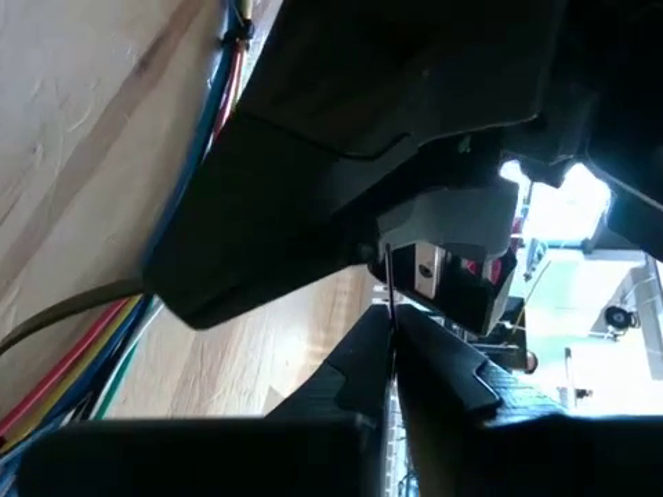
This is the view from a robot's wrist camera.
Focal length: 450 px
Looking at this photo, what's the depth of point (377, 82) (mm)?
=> 77 millimeters
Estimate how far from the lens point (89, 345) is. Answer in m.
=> 0.139 meters
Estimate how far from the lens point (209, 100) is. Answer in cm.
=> 19.8 centimeters
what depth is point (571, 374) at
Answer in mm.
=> 3433 millimeters
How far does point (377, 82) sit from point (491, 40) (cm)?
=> 2.1 centimeters
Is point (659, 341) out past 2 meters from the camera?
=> yes
